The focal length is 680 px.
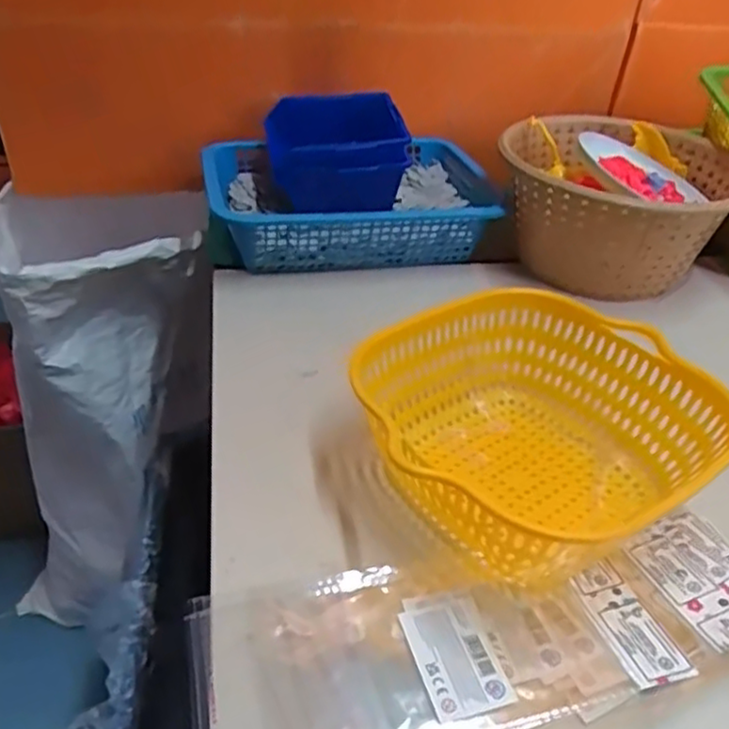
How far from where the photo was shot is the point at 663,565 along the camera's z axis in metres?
0.40

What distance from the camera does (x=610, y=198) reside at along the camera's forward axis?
0.57 metres

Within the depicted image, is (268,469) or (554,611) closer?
(554,611)

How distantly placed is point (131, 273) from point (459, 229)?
361 mm

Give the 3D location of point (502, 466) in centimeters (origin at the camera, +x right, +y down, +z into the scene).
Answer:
(9.3, 6.8, 46.2)

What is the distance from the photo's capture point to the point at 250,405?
49.6 centimetres

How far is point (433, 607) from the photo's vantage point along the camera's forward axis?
0.37 meters

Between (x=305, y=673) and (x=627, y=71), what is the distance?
780mm

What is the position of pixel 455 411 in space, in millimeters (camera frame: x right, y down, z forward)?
(66, 34, 496)

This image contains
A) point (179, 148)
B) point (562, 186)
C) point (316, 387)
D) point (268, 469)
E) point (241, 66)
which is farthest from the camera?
point (179, 148)

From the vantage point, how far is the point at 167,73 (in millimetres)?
745

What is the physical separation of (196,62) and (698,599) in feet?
2.26

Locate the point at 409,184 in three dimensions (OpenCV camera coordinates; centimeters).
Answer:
(5.0, -20.0, 76.3)

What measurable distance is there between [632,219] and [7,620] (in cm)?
116.2

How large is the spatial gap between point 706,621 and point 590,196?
1.169 ft

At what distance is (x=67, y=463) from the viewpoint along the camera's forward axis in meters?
0.94

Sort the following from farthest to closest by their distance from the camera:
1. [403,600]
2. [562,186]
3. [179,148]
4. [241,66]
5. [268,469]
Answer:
[179,148] > [241,66] > [562,186] > [268,469] > [403,600]

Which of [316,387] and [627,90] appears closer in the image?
[316,387]

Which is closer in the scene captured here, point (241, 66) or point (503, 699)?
point (503, 699)

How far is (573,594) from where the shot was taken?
1.258 feet

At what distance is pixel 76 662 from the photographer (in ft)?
3.78

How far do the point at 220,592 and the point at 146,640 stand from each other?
384 millimetres

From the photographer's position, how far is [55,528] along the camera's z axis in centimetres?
103.4
